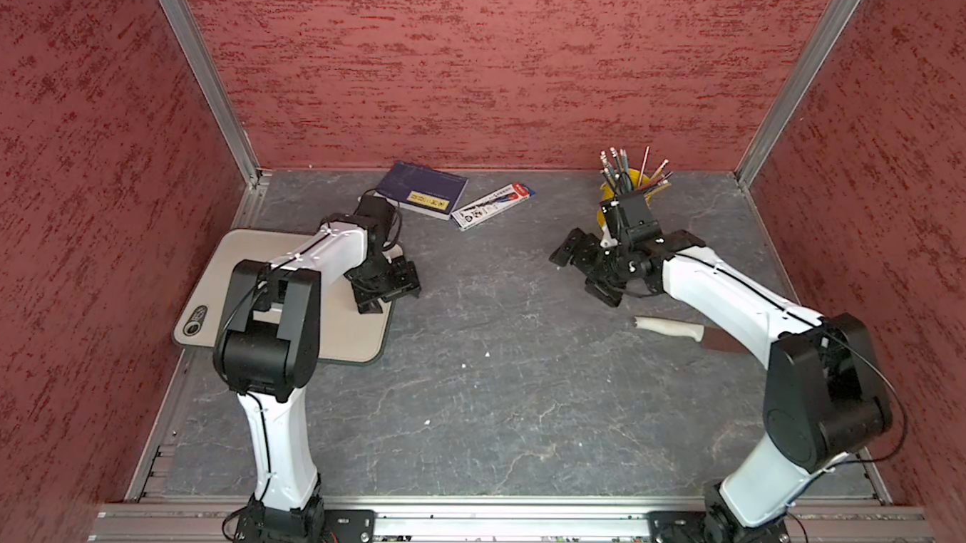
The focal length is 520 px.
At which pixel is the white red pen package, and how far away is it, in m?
(505, 198), 1.162 m
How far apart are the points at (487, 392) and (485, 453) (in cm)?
10.2
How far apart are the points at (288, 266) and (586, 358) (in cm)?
58.5
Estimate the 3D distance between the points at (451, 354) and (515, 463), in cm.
21.5
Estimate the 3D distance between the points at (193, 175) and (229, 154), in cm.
17.5
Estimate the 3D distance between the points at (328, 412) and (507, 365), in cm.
31.8
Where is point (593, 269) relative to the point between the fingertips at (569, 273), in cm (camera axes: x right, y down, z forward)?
1.9, -1.7, -10.7
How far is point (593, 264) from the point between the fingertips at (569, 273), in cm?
11.3
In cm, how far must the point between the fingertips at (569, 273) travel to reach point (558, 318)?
11.6
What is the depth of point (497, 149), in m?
1.22
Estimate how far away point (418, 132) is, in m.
1.18
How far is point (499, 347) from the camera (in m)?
0.95
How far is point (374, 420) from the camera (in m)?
0.87
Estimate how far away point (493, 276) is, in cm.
105.2
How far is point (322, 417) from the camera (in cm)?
87.2
